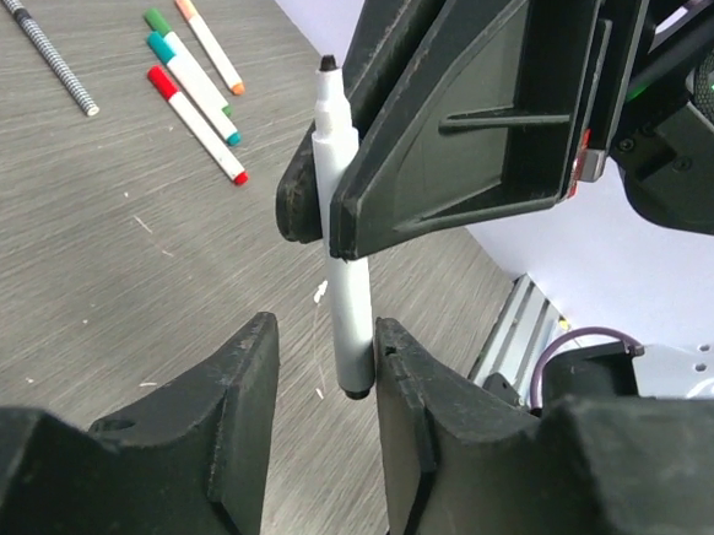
Does nudging the white pen seen at 335,138 on its left side, as the camera sees it, move it closer or farther, relative to the red cap seen at 166,86? Format: JSON
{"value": "farther"}
If the red cap seen at 166,86 stays put and the white pen seen at 335,138 is nudged sideways toward it, is the white pen seen at 335,138 nudged right or left? Format: JSON
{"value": "left"}
To make 'the red cap seen at 166,86 is ___ the camera than the white pen seen at 335,138' true, which would you put in the blank, farther from or closer to? Format: JSON
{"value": "farther from"}
